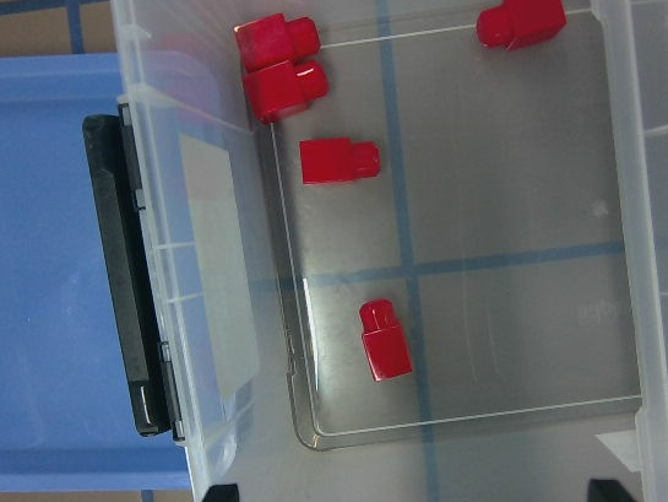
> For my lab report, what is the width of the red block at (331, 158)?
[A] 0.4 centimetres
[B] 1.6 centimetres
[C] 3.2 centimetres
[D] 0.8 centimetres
[C] 3.2 centimetres
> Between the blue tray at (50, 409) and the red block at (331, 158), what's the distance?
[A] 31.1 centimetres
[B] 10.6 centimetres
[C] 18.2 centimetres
[A] 31.1 centimetres
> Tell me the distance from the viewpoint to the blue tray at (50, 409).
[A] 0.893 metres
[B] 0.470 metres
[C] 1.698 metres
[B] 0.470 metres
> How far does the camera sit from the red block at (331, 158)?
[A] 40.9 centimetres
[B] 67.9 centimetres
[A] 40.9 centimetres
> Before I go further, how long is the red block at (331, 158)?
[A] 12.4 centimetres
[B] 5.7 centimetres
[B] 5.7 centimetres
